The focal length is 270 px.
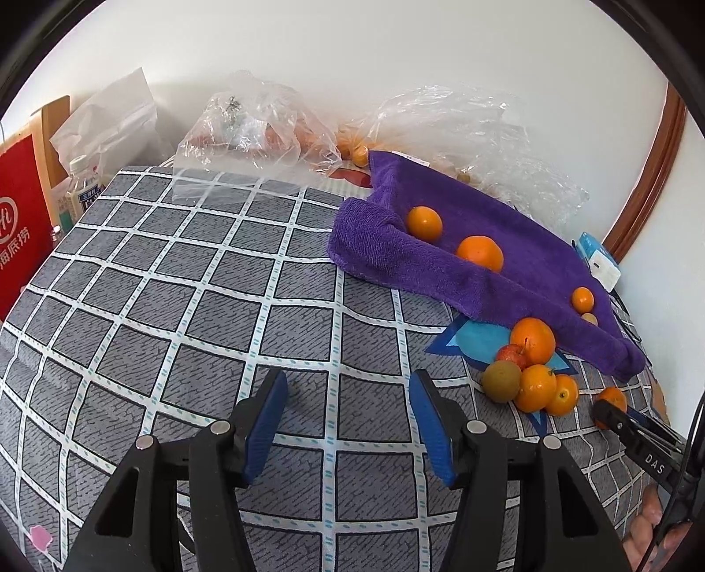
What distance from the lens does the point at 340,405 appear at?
0.403ft

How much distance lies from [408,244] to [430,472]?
13.3 cm

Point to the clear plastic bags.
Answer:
(265, 127)

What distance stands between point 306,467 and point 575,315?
24.3 cm

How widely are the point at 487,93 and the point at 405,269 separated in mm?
419

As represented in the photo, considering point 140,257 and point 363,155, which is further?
point 363,155

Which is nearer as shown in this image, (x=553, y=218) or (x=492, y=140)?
(x=492, y=140)

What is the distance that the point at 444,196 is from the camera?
311 mm

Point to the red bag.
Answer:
[20,224]

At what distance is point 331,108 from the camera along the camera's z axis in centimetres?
36.4

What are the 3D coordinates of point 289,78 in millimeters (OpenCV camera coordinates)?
(-98, -378, 325)

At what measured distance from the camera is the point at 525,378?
5.57 inches

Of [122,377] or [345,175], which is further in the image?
[345,175]

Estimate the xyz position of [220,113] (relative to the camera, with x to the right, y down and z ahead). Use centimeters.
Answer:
(-14.5, -21.9, 22.6)

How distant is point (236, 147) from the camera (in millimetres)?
233

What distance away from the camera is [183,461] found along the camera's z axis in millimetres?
60

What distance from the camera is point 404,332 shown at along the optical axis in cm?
16.7

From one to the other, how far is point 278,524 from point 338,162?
0.863 feet

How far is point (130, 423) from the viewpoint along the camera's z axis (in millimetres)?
84
